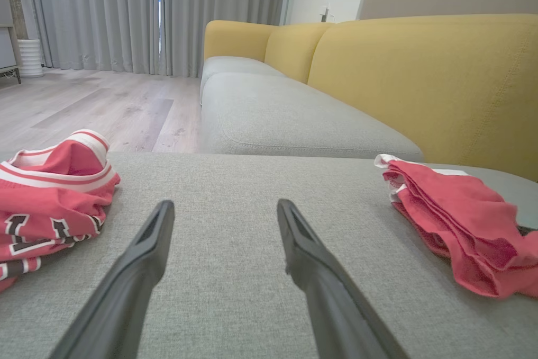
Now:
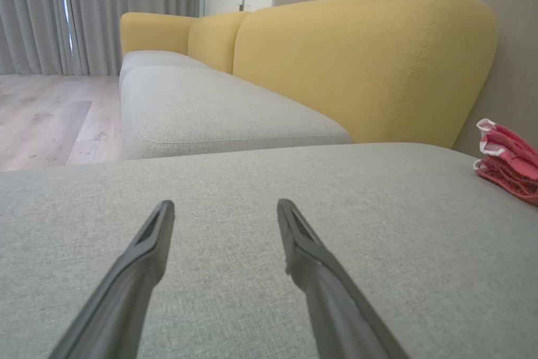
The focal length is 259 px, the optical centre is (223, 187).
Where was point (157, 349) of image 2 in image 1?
[259, 267]
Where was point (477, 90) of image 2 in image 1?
out of view
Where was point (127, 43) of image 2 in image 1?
[209, 49]
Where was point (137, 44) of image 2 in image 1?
[219, 50]
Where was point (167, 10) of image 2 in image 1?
[249, 18]
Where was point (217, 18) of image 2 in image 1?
[298, 28]
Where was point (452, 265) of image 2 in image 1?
hidden
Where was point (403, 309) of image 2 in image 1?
[434, 283]
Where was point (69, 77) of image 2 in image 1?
[155, 77]
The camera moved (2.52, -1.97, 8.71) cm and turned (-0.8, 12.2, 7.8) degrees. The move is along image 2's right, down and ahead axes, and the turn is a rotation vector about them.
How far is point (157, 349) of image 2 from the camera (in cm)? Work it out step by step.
In image 1: (259, 267)
Lens distortion: small
Without the rotation = (259, 267) rotated by (0.8, -12.2, -7.8) degrees = (214, 260)
Parallax in y = 260 − 349 = -89 px
Pixels from centre = 260 − 187 = 73 px
Depth = (focal length × move down − pixels from centre × move ahead) ÷ parallax = (259 × (-1.97) − 73 × 8.71) ÷ (-89) = (-510.23 − 635.83) ÷ (-89) = -1146.06 ÷ (-89) = 12.9 cm
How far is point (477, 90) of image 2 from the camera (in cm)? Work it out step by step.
In image 1: out of view, so can't triangulate
Depth ≈ 64.9 cm
